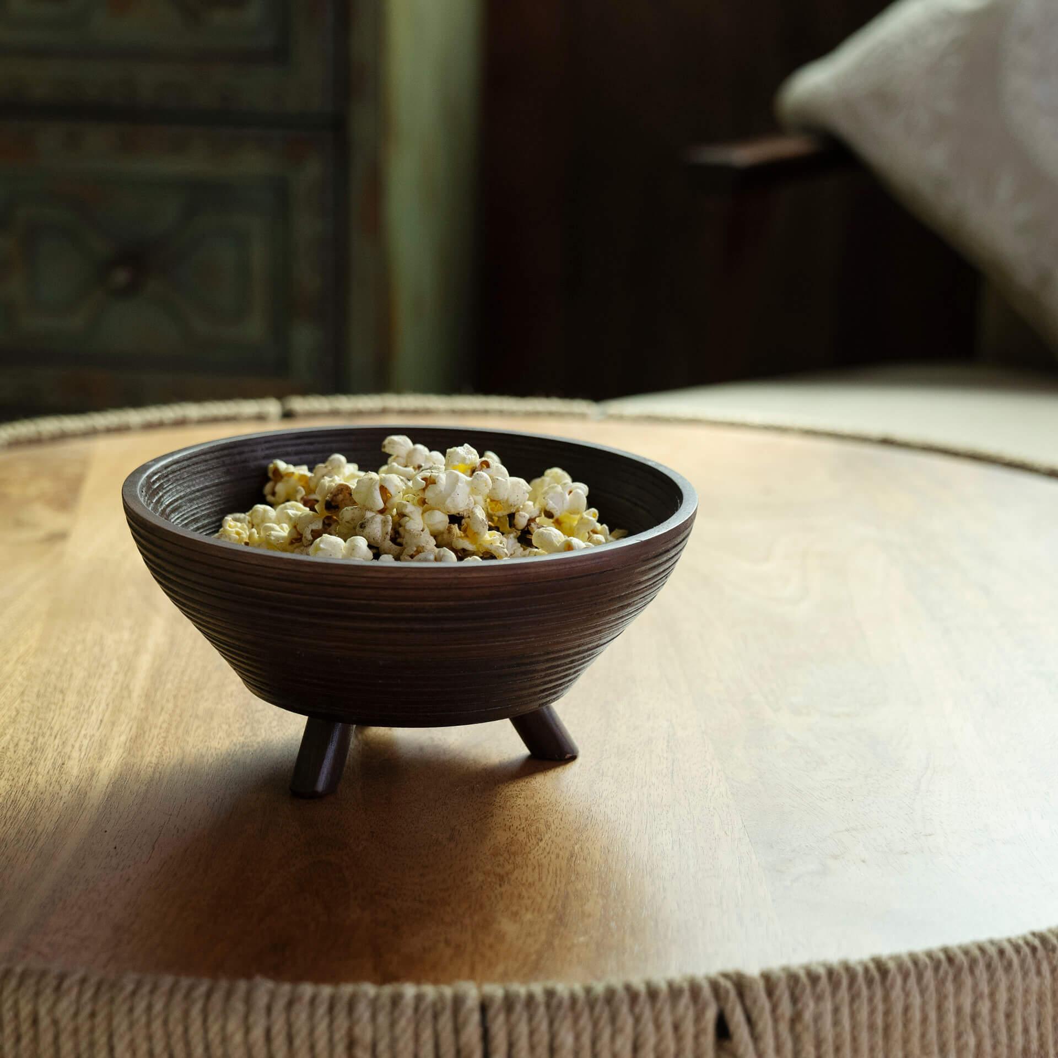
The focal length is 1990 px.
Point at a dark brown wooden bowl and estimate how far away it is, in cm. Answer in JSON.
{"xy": [405, 608], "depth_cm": 79.1}
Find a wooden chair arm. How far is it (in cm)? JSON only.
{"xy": [765, 160], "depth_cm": 220.1}
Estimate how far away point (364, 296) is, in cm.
249.9
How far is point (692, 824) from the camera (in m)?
0.868
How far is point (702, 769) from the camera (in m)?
0.921
